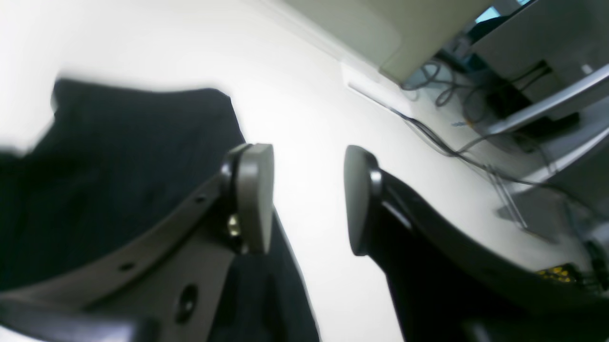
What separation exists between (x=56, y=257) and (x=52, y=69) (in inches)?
6.87

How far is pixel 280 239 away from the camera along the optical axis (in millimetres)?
289

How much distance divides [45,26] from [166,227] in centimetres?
32.1

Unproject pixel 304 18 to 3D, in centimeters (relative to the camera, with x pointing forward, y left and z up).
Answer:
(56.1, 0.3, 33.0)

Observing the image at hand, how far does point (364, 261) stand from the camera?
13.71 inches

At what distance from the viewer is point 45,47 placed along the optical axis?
9.51 inches

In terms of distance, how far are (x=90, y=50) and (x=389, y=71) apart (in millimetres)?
608

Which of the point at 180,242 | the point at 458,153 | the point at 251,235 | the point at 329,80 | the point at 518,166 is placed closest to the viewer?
the point at 180,242

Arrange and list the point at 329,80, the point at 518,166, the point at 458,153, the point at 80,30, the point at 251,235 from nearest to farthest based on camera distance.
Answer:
the point at 251,235 < the point at 80,30 < the point at 329,80 < the point at 458,153 < the point at 518,166

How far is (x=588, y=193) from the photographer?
59.1 cm

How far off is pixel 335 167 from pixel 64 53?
1.104ft

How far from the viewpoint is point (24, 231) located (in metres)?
0.181

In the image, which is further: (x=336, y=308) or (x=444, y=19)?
(x=444, y=19)

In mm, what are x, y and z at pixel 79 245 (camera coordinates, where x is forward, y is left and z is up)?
(193, 169, -56)

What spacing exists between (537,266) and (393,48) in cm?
67.1

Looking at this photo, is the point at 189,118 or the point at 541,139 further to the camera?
the point at 541,139

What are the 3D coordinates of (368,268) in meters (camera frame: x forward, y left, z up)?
(0.347, -0.084, -0.129)

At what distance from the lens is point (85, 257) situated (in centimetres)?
19.1

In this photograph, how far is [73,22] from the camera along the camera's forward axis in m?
0.267

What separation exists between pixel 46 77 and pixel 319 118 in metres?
0.325

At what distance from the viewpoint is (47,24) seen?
251mm

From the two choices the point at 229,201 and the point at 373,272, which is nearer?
the point at 229,201

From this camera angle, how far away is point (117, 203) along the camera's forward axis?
206mm
